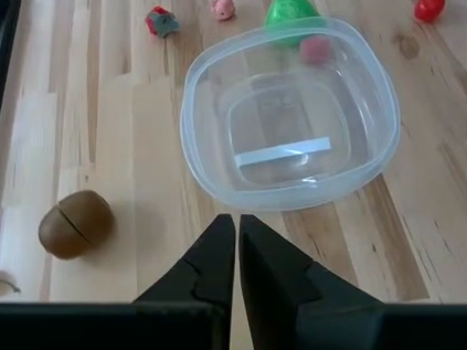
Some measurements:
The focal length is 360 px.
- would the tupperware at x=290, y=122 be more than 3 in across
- yes
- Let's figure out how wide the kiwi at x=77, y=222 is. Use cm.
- roughly 6.2 cm
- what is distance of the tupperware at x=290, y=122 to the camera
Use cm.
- Its depth is about 34.4 cm.
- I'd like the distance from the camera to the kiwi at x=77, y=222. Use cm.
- Close to 29.9 cm.
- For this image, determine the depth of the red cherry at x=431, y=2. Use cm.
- About 34.2 cm from the camera.
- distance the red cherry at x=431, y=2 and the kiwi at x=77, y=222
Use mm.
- About 387 mm, straight-line.
